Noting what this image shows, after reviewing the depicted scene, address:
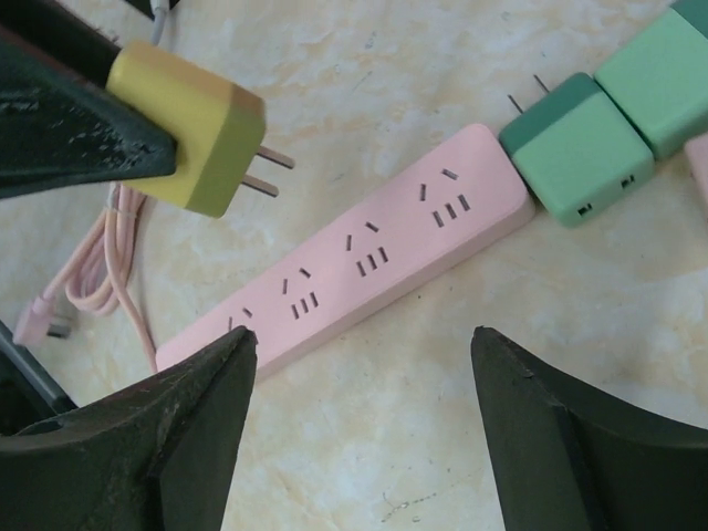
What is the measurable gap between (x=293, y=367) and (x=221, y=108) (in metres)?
0.161

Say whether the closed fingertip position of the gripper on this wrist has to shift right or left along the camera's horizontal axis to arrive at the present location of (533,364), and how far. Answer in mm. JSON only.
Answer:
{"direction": "right", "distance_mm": 37}

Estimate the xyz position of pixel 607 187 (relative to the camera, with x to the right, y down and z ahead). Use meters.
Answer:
(0.093, -0.028, 0.169)

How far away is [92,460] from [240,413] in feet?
0.229

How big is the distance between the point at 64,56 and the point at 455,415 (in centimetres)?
19.6

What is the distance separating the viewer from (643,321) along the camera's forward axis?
174mm

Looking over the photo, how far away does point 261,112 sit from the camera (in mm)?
156

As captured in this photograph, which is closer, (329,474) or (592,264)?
(592,264)

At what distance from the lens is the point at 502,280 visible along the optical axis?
0.208 m

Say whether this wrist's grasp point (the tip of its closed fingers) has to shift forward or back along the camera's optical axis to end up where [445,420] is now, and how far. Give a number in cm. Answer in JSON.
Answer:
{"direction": "forward", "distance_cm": 6.4}

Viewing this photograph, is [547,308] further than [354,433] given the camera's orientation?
No

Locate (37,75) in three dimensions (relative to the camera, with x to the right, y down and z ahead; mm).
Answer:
(-79, -48, 123)

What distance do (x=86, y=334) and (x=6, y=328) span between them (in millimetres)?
160

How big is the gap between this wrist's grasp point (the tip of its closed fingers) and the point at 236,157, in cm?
6.9

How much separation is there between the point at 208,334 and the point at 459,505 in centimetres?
15.6

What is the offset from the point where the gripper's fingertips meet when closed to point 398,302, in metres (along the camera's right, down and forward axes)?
(0.018, -0.003, 0.087)

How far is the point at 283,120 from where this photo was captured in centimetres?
30.4

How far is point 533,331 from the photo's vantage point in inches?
7.76

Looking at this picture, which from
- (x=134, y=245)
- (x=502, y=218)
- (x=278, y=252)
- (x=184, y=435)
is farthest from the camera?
(x=134, y=245)

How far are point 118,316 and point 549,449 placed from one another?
1.179 ft

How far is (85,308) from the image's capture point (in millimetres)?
375

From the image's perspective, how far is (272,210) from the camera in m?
0.297

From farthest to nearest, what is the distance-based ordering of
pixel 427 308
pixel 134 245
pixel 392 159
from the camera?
pixel 134 245 > pixel 392 159 > pixel 427 308

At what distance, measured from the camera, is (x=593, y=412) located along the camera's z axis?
0.258 feet

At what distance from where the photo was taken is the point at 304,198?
0.284m

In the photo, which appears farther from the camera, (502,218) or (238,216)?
(238,216)

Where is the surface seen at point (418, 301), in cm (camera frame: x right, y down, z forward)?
(3.1, 1.7, 23.0)
